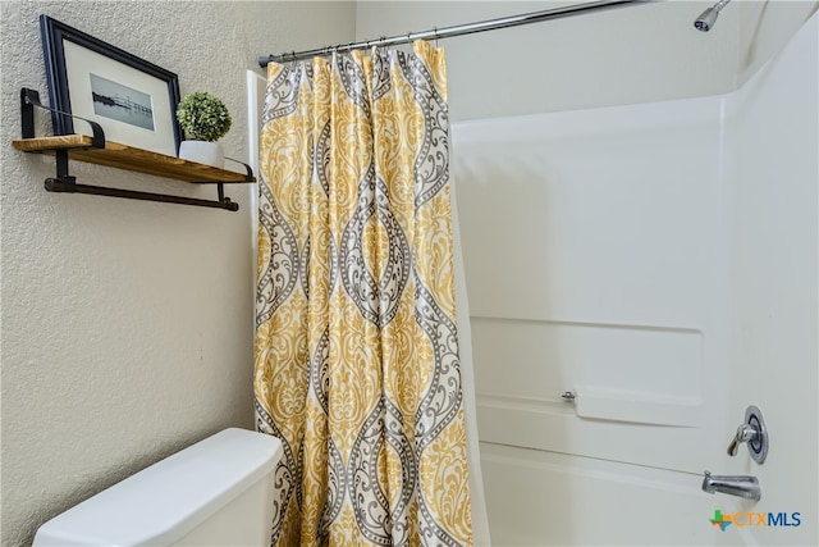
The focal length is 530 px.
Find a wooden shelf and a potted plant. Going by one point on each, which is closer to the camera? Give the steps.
Wooden shelf: at (129, 158), depth ≈ 110.1 cm
Potted plant: at (202, 128), depth ≈ 126.3 cm
Compare the depths: 110.1 < 126.3
Closer to the camera: wooden shelf
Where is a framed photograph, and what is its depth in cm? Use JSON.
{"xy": [109, 90], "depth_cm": 115.3}
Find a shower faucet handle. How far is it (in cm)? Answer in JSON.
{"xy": [751, 436], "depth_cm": 154.2}
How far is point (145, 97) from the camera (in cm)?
124.0
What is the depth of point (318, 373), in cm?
152.7
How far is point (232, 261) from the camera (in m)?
1.550
